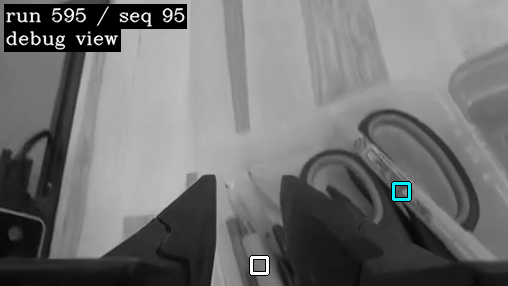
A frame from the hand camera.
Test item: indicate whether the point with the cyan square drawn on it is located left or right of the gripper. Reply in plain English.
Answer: To bring the tool in line with the point with the cyan square drawn on it, nudge it right.
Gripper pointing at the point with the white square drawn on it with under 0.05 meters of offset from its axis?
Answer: nope
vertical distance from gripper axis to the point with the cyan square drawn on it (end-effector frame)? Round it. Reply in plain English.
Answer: The TCP, moving up or down in the tool frame to center on the point with the cyan square drawn on it, needs to go 0.03 meters down.
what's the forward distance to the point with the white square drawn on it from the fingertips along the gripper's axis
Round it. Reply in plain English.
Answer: The approach depth from the fingertips to the point with the white square drawn on it is about 0.05 meters.
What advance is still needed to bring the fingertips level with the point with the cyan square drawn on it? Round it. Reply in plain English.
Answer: Depth-wise, along the approach, the point with the cyan square drawn on it lies in front of the fingers by 0.05 meters.
